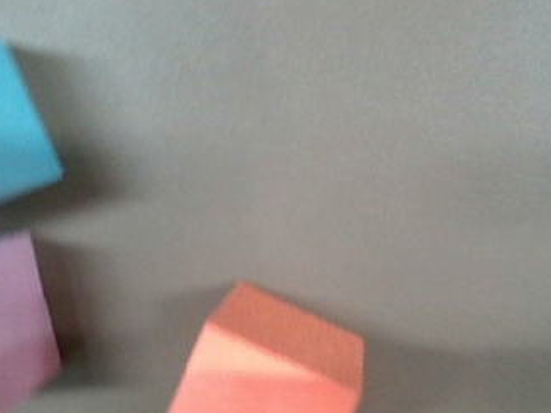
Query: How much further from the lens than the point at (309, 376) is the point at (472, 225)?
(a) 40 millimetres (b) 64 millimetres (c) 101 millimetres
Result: a
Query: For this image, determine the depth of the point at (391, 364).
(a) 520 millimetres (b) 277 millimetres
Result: b
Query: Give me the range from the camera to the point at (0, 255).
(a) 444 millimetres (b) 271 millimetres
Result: b
